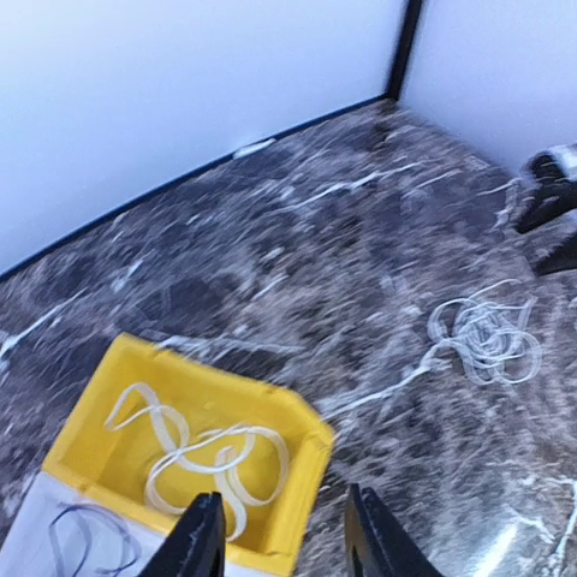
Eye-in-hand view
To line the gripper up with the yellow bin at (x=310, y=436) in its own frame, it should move 2.2 cm right and 13.2 cm down.
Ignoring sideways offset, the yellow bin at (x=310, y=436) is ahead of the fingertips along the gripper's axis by 16.2 cm.
